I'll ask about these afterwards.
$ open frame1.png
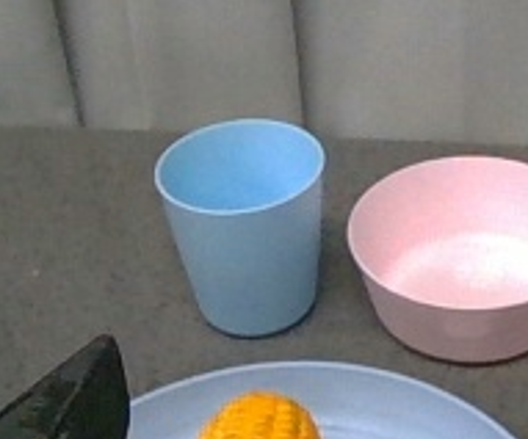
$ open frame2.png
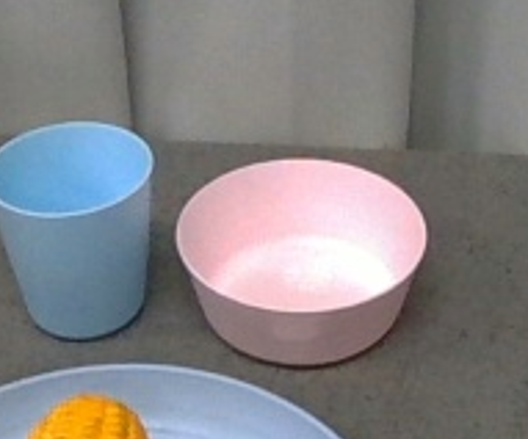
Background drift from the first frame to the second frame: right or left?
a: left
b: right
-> a
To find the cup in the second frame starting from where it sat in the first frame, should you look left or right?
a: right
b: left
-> b
